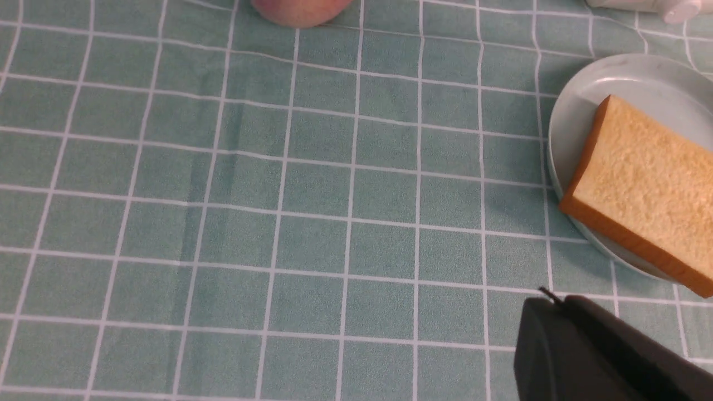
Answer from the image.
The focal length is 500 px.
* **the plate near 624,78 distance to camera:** 0.422 m.
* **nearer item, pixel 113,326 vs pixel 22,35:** Pixel 113,326.
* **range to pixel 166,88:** 0.346 m.
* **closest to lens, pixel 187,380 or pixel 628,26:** Pixel 187,380.
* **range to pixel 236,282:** 0.313 m.
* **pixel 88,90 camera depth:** 0.336 m.
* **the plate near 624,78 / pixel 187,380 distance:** 0.402 m.
